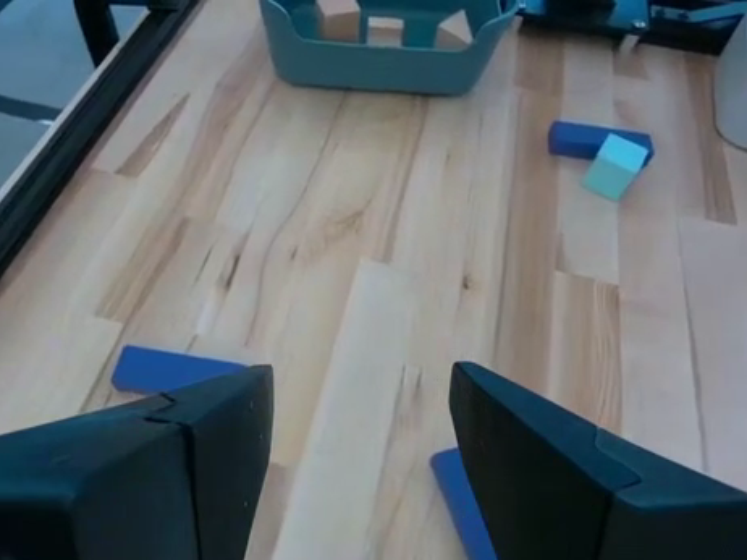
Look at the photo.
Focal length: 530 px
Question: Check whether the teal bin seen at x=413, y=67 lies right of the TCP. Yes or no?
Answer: Yes

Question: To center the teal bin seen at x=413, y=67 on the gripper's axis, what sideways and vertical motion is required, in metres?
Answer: The sideways and vertical offset from the gripper's axis to the teal bin seen at x=413, y=67 is 0.07 m right and 0.09 m up.

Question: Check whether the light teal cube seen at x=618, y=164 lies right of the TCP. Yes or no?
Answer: Yes

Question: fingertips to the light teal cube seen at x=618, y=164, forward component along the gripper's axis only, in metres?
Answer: The axial distance from the jaws to the light teal cube seen at x=618, y=164 is 0.29 m.

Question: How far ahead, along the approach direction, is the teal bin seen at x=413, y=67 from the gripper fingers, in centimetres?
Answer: The approach depth from the fingertips to the teal bin seen at x=413, y=67 is about 36 cm.

